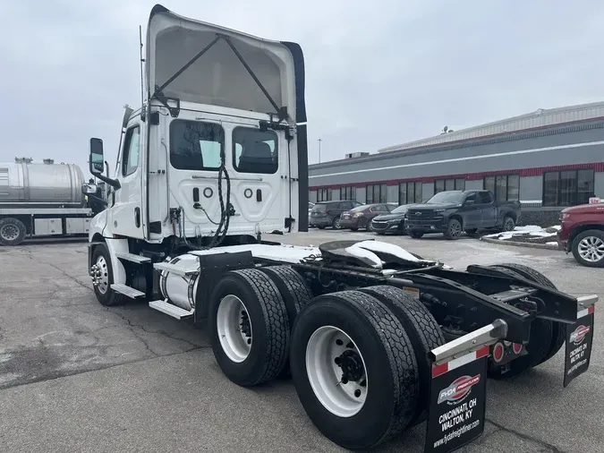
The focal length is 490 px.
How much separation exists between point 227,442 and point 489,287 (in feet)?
7.60

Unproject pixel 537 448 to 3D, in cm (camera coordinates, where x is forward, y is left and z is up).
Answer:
(308, -148, -139)

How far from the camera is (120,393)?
4.00 metres

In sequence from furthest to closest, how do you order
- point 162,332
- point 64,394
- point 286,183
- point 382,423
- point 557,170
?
1. point 557,170
2. point 286,183
3. point 162,332
4. point 64,394
5. point 382,423

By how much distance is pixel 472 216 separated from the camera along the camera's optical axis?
1830 cm

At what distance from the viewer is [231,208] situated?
20.8 ft

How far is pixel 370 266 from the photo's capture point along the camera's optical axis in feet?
12.8

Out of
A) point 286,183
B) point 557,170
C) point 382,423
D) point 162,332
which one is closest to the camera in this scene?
point 382,423

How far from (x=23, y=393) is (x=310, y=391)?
96.0 inches

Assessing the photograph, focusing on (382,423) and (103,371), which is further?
(103,371)

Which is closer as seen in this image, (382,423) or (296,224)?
(382,423)

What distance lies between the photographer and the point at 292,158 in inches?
273

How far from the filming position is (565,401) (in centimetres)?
377

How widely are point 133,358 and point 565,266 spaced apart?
9.30 meters

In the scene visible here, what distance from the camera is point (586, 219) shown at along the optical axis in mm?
10086

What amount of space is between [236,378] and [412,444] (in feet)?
5.26

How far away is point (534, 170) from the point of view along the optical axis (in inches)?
944

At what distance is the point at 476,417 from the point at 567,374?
108cm

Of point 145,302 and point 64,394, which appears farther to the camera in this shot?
point 145,302

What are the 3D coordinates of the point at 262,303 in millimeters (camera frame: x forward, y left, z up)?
(3885, 312, -612)

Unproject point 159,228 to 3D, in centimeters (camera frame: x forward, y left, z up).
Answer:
(585, 170, -3)

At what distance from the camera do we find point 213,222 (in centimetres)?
626

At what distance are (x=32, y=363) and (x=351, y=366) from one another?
3.34 m
